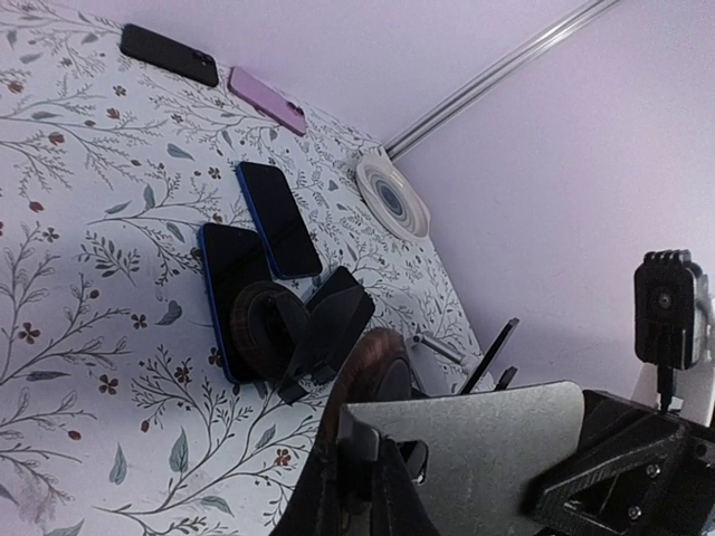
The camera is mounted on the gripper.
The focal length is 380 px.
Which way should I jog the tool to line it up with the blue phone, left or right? Left
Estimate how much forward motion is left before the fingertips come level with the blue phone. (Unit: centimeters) 32.6 cm
